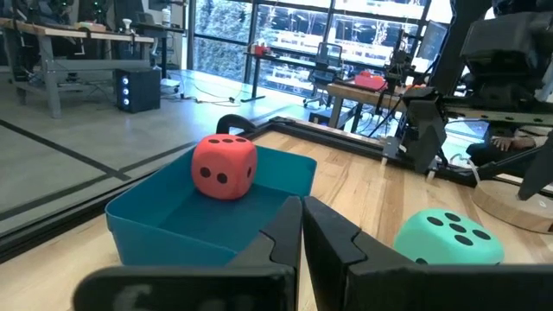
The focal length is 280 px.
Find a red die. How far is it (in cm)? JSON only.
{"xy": [225, 152], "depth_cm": 39.5}
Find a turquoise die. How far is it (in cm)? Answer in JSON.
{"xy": [441, 238], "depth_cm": 28.4}
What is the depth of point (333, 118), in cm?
194.3
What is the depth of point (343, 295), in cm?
6.3
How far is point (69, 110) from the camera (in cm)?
311.1
